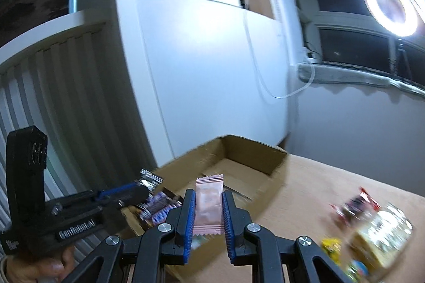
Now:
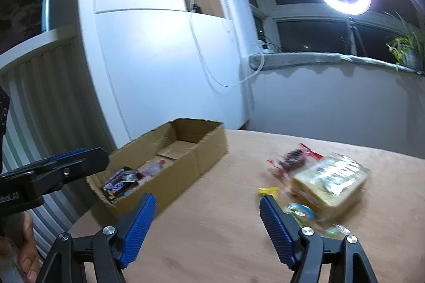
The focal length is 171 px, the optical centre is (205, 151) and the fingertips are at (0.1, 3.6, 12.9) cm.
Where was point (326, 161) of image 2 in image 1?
[383, 214]
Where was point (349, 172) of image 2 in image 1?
[401, 231]
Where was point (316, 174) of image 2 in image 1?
[376, 231]
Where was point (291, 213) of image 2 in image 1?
[350, 272]
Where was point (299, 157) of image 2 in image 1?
[361, 207]
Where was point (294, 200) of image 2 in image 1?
[353, 255]
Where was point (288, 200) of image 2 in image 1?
[348, 257]
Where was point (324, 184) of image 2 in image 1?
[381, 243]
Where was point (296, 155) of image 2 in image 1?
[358, 203]
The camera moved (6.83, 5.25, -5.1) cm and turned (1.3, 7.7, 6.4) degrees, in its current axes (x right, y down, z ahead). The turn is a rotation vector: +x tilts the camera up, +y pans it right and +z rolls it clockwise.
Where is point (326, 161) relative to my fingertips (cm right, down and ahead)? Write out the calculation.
In image 1: (383, 214)
Lens distortion: too large to triangulate
Depth ~ 21.1 cm
Right of the camera ~ 18.2 cm
Down from the camera ~ 1.4 cm
From the fingertips = (right, down, depth) - fingertips = (18.2, 1.4, 21.1) - (0.1, 3.6, 12.9) = (18.1, -2.2, 8.2) cm
Would closing now pinch that exact spot? no
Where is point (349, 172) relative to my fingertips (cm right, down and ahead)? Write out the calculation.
In image 1: (401, 231)
Lens distortion: too large to triangulate
Depth ~ 17.4 cm
Right of the camera ~ 20.0 cm
Down from the camera ~ 2.9 cm
From the fingertips = (right, down, depth) - fingertips = (20.0, 2.9, 17.4) - (0.1, 3.6, 12.9) = (19.9, -0.7, 4.5) cm
Would closing now pinch that exact spot? no
